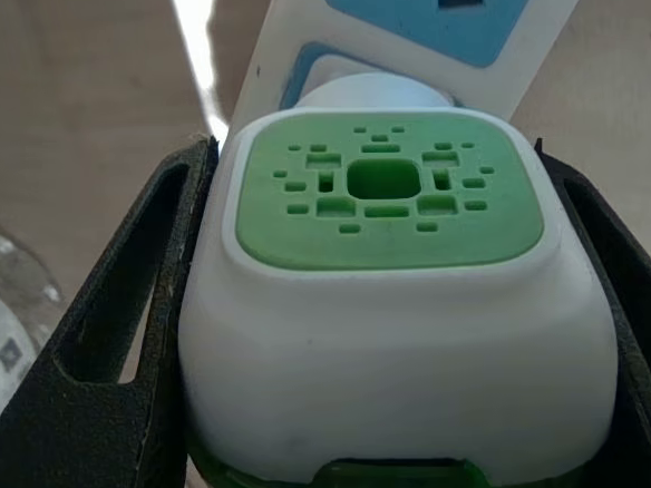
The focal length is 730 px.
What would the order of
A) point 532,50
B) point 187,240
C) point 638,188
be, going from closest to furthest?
point 187,240, point 532,50, point 638,188

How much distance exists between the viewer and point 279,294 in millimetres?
72

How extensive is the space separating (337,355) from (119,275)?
3.6 centimetres

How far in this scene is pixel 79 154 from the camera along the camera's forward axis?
0.745ft

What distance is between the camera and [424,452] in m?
0.074

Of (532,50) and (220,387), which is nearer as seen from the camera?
(220,387)

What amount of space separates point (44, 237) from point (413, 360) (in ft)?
0.707

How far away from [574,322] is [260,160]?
0.040 metres

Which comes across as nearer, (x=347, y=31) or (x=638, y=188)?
(x=347, y=31)

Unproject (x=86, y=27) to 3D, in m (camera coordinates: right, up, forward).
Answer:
(-0.066, 0.060, 0.197)

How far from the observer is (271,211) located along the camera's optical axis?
0.081 metres

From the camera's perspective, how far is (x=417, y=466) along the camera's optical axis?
7.4 cm

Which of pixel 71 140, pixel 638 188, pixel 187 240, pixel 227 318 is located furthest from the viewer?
pixel 71 140

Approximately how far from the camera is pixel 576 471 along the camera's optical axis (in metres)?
0.079

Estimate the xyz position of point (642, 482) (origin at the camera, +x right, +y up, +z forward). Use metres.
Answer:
(0.030, -0.022, 0.071)

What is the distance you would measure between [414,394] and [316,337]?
11mm

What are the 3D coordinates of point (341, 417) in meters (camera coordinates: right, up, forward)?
(0.001, -0.017, 0.072)

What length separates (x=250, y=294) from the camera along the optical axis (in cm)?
7.3

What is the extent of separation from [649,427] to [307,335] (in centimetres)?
3.4

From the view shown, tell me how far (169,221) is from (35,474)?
0.046m

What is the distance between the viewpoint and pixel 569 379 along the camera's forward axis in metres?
0.073

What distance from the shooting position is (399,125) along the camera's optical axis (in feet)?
0.308

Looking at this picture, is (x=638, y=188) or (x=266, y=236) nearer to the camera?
(x=266, y=236)
